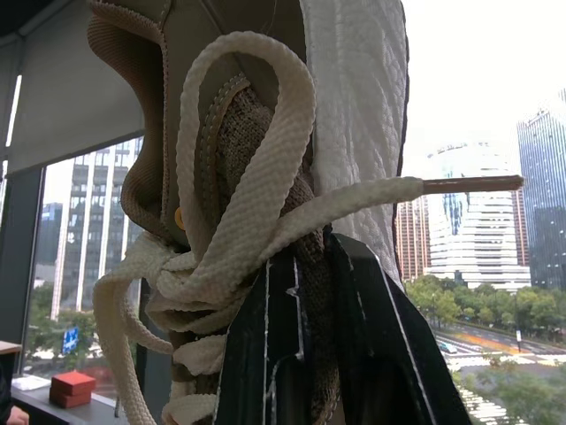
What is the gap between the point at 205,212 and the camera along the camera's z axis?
0.301ft

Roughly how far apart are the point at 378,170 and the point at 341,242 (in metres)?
0.053

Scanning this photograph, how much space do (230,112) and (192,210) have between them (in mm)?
27

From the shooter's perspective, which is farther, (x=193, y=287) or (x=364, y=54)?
(x=364, y=54)

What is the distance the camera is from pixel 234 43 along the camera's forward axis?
0.079 meters

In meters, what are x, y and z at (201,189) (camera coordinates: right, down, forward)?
(-0.022, -0.007, 0.091)

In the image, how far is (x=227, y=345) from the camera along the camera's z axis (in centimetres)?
6.5

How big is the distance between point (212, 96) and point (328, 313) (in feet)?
0.202

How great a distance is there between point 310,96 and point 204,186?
3.5 cm

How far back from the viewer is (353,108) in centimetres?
11.9

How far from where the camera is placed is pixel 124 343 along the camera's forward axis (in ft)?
0.375

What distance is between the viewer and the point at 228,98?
0.089 metres

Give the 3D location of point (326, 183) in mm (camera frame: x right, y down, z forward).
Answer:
(12, -9, 95)

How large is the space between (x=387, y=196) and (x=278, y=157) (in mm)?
26

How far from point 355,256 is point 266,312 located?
2.3 centimetres

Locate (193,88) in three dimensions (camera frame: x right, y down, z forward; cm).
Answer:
(-2.2, -3.1, 8.4)

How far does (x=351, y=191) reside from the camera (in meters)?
0.078

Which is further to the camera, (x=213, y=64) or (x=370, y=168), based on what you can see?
(x=370, y=168)

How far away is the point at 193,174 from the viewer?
9.0 cm

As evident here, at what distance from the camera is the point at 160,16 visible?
0.109 meters

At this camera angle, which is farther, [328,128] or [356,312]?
[328,128]
